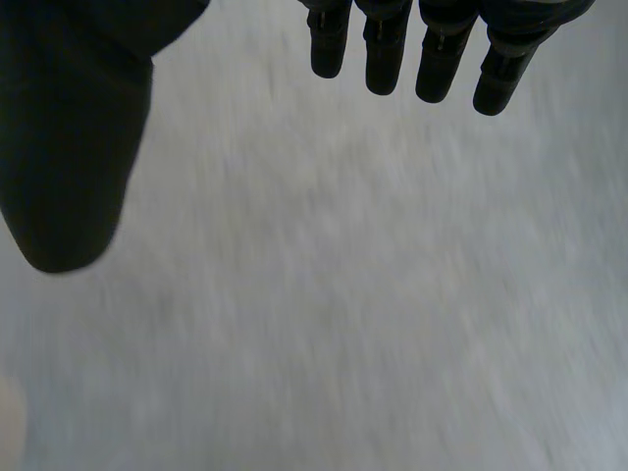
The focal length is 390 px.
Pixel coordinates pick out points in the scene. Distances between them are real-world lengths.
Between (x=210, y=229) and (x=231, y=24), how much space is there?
310 millimetres

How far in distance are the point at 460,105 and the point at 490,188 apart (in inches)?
5.45

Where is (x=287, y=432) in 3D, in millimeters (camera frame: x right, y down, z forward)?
(-29, 257, 494)

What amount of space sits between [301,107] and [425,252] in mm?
278

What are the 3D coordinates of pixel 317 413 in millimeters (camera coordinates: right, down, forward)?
(9, 238, 505)

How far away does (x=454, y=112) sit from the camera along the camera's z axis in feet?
1.971

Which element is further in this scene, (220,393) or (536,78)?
(536,78)

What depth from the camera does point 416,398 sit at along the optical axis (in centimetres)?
53.5

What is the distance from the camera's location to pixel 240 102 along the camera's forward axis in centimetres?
55.2

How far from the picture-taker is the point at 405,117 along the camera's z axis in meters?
0.582

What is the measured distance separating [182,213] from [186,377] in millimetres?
210

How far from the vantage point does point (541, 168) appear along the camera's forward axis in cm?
62.1

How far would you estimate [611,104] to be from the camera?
65.9 centimetres

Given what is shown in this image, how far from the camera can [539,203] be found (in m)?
0.613

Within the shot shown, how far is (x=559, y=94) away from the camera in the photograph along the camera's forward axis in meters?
0.640

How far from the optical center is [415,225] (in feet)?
1.867

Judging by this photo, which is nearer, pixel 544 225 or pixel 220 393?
pixel 220 393

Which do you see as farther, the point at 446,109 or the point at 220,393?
the point at 446,109

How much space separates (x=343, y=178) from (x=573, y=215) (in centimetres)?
38.9

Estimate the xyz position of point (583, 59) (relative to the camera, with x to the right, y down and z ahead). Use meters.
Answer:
(0.466, -0.296, 0.655)

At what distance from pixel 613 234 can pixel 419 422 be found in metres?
0.453
